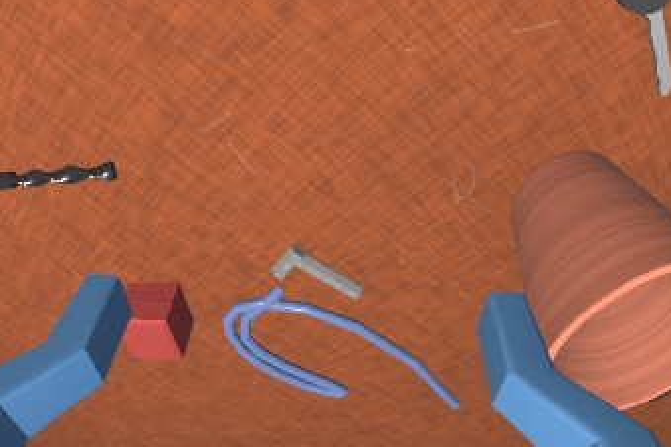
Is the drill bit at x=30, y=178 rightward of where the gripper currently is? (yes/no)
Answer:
no
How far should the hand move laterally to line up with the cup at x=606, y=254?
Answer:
right 0.081 metres
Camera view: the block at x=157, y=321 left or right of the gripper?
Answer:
left
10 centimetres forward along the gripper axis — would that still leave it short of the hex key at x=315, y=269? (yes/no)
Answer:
no
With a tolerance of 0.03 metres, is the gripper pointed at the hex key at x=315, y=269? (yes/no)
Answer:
no
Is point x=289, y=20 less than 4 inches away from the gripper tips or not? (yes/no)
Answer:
yes
